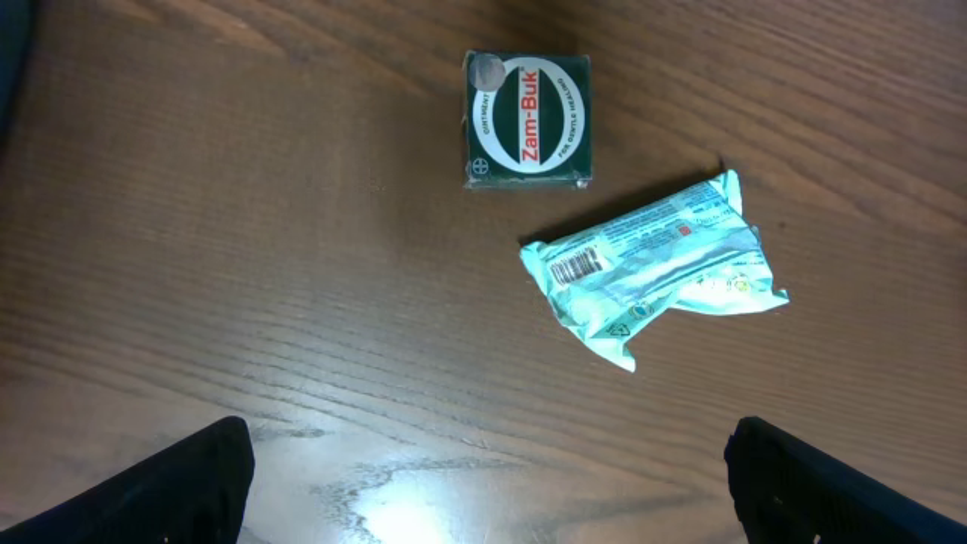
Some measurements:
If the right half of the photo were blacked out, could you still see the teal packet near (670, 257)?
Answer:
no
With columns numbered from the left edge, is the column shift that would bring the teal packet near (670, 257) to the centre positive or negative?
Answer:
negative
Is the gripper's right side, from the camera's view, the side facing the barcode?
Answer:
yes
